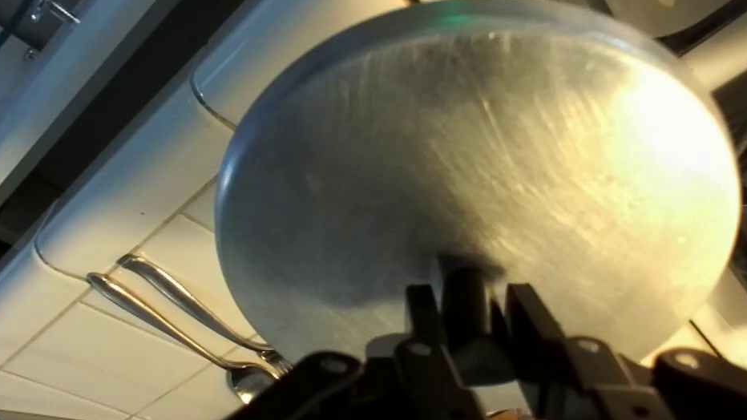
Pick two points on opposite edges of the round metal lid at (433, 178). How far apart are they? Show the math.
True size ≈ 13.4 cm
Endpoints: (218, 180), (736, 176)
Size in the image = √((736 - 218)² + (180 - 176)²) = 518 px
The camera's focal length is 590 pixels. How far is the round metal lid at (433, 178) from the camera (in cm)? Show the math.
Distance = focal length · true size / size in the image = 590 · 13.4 / 518 = 15.3 cm
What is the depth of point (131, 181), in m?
0.32
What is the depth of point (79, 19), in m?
0.33
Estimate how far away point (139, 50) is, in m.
0.34
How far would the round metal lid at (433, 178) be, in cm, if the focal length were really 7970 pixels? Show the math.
Distance = focal length · true size / size in the image = 7970 · 13.4 / 518 = 206.2 cm
